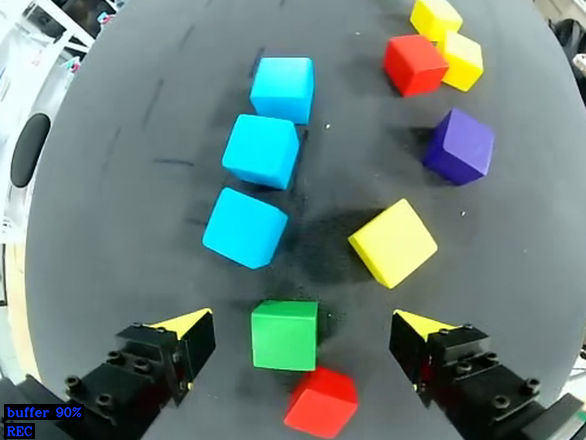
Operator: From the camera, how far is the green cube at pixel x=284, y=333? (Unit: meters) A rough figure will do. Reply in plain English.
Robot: Maybe 0.11 meters.
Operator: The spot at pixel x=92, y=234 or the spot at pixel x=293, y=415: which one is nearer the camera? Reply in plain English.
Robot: The nearer one is the spot at pixel x=293, y=415.
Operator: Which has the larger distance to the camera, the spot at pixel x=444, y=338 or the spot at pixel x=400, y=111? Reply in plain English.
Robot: The spot at pixel x=400, y=111, it's more distant.
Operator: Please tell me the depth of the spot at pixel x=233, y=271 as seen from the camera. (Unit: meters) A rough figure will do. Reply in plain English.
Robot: Roughly 0.14 meters.
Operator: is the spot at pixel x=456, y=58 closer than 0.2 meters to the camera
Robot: Yes.
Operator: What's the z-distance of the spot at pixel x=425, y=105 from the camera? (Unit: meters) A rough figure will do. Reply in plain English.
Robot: 0.14 meters, roughly.
